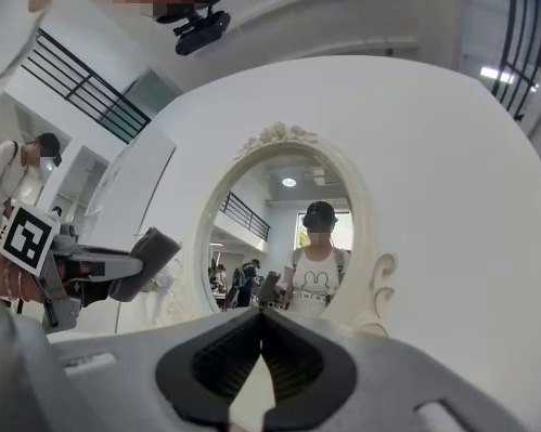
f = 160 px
larger camera distance the point at 378,304 or the point at 253,90:
the point at 253,90
deeper of the point at 399,270 and the point at 154,217:
the point at 154,217
depth excess of the point at 222,82 over the point at 219,264:
90.7 centimeters
the point at 211,134 z distance from camera:
87.1 centimeters
